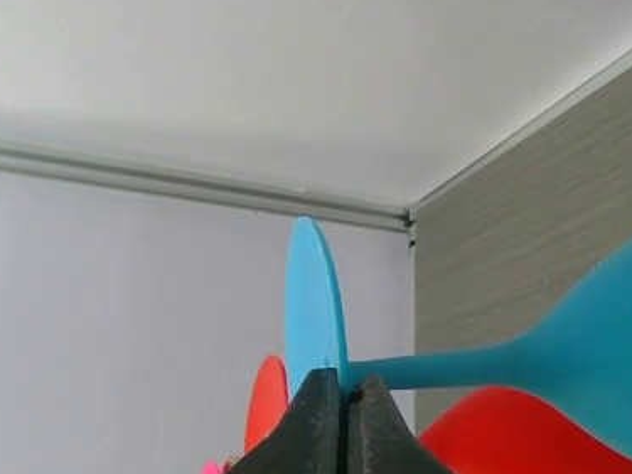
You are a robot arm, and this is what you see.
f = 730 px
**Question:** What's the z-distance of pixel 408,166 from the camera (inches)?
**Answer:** It's about 34.6 inches away.

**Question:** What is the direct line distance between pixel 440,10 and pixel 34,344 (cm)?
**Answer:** It's about 57.5 centimetres.

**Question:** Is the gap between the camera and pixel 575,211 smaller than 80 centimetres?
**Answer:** yes

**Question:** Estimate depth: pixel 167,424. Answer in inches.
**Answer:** Close to 34.1 inches.

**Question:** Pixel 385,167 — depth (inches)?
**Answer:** Close to 35.1 inches.

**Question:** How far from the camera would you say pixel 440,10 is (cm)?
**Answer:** Estimated at 59.6 centimetres.

